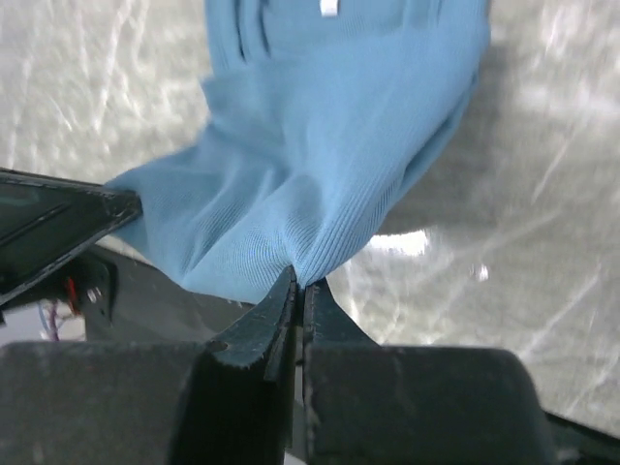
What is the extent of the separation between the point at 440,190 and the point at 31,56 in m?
0.453

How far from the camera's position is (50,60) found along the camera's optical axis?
0.392m

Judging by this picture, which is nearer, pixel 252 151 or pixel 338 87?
pixel 338 87

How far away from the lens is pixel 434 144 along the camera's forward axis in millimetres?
196

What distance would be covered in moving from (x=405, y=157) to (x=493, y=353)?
0.149 meters

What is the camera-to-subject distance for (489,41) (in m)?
0.203

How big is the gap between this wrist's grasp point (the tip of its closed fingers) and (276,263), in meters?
0.012

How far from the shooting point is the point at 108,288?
0.396 meters

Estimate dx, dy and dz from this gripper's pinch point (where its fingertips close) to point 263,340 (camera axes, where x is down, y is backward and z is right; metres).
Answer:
(0.005, 0.070, -0.006)

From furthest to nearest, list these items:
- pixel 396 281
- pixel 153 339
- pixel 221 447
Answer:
pixel 153 339, pixel 396 281, pixel 221 447

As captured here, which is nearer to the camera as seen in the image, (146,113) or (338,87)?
(338,87)

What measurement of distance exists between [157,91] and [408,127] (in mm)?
242

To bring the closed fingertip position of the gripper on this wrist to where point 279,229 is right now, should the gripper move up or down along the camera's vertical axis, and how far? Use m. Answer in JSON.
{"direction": "up", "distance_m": 0.019}

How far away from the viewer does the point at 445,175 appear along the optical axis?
0.751 ft

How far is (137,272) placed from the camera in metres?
0.379

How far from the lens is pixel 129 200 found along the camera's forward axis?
217 mm

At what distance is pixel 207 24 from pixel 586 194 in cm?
27.5

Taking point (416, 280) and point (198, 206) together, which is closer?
point (198, 206)

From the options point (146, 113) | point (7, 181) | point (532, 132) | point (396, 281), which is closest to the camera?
point (7, 181)

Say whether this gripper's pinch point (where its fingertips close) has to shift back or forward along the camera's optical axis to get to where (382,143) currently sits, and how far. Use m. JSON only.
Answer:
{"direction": "forward", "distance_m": 0.037}

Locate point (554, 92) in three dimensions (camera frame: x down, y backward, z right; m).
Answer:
(-0.072, -0.197, 0.124)

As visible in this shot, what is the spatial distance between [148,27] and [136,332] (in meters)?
0.293

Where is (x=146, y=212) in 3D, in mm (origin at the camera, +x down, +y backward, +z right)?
(-11, -221, -100)

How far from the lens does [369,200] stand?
151 mm

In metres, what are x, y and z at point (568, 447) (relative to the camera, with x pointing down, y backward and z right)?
(0.127, -0.220, 0.146)

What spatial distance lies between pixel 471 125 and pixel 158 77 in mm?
260

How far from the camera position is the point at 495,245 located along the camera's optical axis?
22.2 cm
